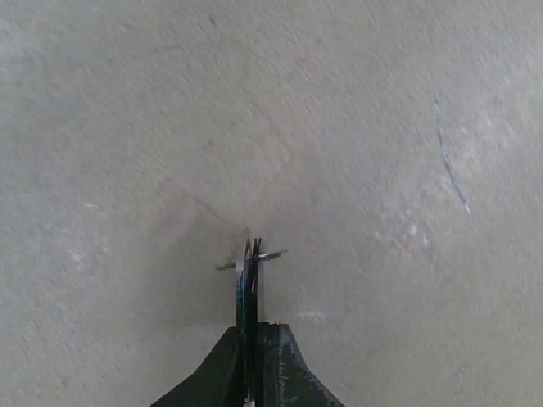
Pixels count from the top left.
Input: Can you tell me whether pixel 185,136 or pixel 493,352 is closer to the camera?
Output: Pixel 185,136
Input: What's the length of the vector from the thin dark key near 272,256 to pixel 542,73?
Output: 9.1cm
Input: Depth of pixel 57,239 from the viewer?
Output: 14.6cm
